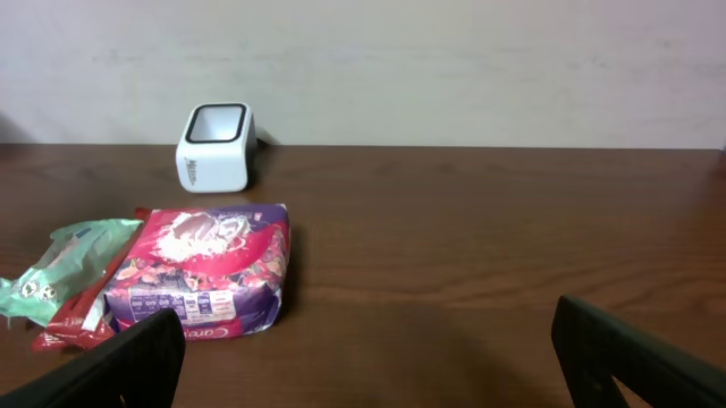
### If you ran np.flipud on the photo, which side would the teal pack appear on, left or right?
Left

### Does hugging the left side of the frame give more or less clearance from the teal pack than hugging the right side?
Less

